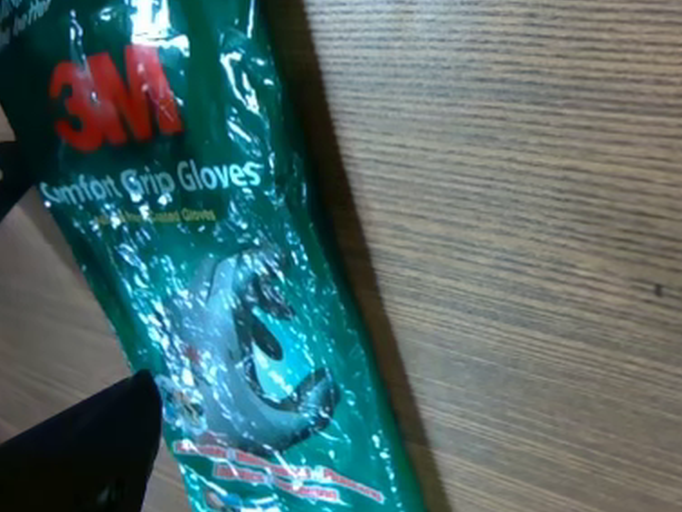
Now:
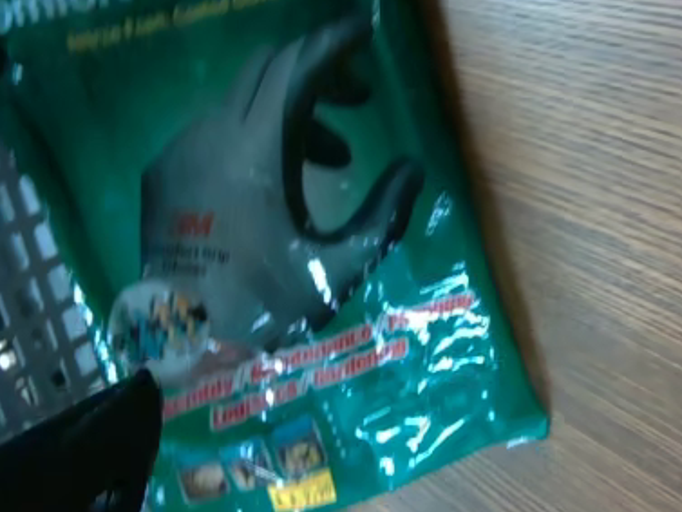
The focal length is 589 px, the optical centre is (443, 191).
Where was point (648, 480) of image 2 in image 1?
[486, 473]
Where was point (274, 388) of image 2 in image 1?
hidden
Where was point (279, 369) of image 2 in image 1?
hidden
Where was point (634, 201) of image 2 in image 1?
[395, 215]
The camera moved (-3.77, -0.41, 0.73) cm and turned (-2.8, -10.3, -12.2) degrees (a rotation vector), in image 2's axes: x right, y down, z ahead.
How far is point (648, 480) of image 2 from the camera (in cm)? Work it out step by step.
Same point in image 1: (486, 473)
Lens distortion: small
Corrected for the turn = (486, 473) rotated by (2.8, 10.3, 12.2) degrees = (534, 458)
Shift in x = 534 - 648 = -114 px
Pixels from centre = 534 - 443 = 91 px
Depth = (focal length * move right - pixels from centre * move ahead) / shift = (589 * (-3.77) - 91 * 0.73) / (-114) = (-2220.53 - 66.43) / (-114) = -2286.96 / (-114) = 20.1 cm
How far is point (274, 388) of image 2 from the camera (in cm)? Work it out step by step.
Same point in image 1: hidden, so can't triangulate
Estimated depth: about 20.6 cm
